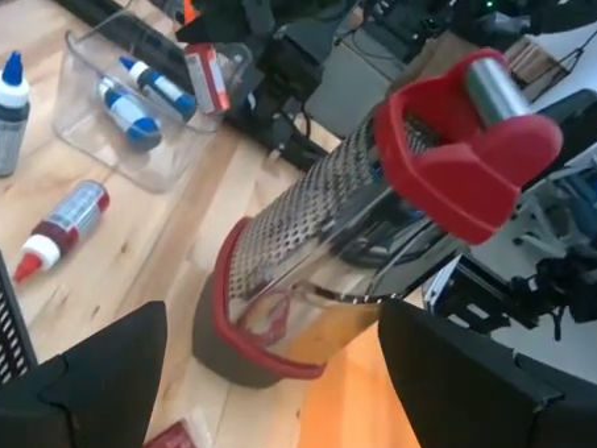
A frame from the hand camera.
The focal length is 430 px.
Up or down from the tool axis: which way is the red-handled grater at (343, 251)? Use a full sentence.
In the gripper's frame, the vertical direction toward the red-handled grater at (343, 251) is down.
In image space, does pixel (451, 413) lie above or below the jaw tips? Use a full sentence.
In the picture, pixel (451, 413) is below the jaw tips.
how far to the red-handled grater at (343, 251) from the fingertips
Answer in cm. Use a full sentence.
From the end effector fingertips to the red-handled grater at (343, 251) it is 18.3 centimeters.
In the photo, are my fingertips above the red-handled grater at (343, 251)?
No.
